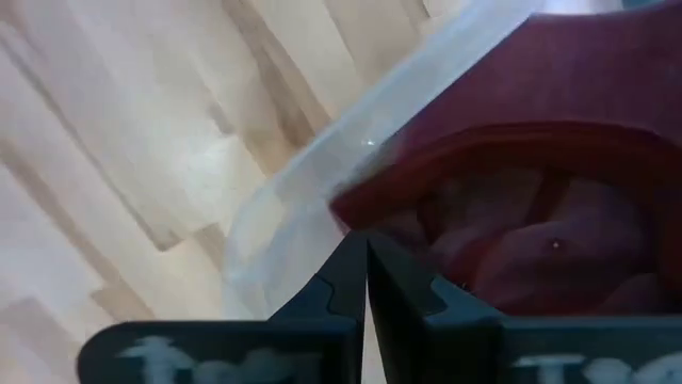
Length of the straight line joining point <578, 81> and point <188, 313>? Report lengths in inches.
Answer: around 11.8 in
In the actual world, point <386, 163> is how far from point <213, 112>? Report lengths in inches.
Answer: around 4.5 in
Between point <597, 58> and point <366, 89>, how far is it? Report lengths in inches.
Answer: around 5.6 in
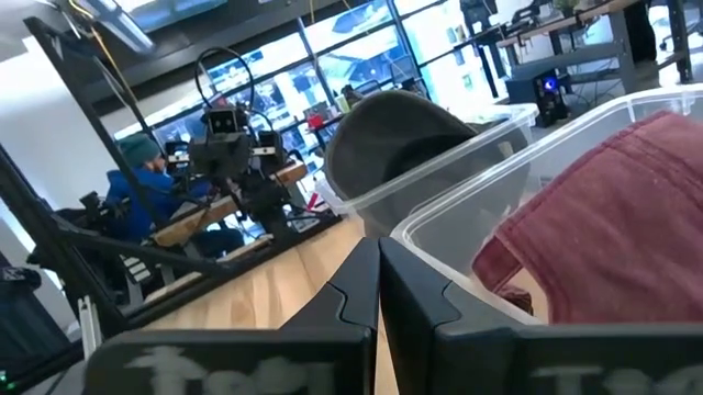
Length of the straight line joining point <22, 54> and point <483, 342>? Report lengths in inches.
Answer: around 164.0 in
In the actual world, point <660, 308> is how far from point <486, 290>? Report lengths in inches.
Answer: around 2.2 in
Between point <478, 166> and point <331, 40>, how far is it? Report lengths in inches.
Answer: around 161.6 in
